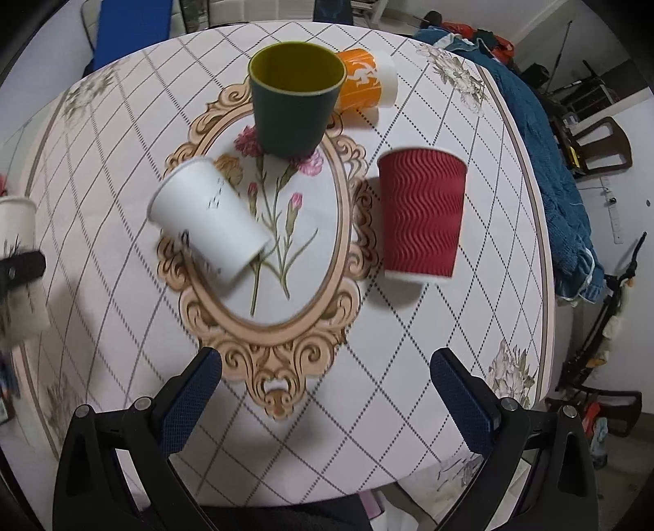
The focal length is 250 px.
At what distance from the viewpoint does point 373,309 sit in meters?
0.238

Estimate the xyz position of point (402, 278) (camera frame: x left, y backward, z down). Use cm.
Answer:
(-6.2, -19.5, 0.1)

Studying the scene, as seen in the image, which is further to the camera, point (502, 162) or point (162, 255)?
point (502, 162)

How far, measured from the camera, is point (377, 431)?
23.1 cm

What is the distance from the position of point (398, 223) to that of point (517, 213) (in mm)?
255

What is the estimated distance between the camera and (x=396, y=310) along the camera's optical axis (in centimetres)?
24.2

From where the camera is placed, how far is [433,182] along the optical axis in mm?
173

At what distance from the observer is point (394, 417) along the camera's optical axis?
235mm

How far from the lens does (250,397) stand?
0.695ft

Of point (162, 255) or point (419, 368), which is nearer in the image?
point (162, 255)

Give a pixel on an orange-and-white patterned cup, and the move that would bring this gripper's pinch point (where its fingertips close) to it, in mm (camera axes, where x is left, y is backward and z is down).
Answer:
(368,82), offset (-42, -59, -226)

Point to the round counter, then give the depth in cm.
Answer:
[123, 286], 19.4 cm

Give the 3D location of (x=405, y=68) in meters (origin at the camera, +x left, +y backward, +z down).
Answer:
(-0.124, -0.271, -0.320)

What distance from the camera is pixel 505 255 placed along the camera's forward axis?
0.276 meters

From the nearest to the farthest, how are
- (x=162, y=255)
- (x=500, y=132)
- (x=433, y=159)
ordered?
(x=433, y=159), (x=162, y=255), (x=500, y=132)

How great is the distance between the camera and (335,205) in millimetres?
237

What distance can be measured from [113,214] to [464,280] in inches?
15.70

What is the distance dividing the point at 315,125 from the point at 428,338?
9.12 inches

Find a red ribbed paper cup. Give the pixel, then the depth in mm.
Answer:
[421,217], 180 mm

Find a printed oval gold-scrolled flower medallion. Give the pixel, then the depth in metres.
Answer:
(270,253), 0.223 metres

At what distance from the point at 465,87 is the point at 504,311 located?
0.377 meters

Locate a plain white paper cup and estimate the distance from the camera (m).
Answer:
(209, 217), 0.158 m
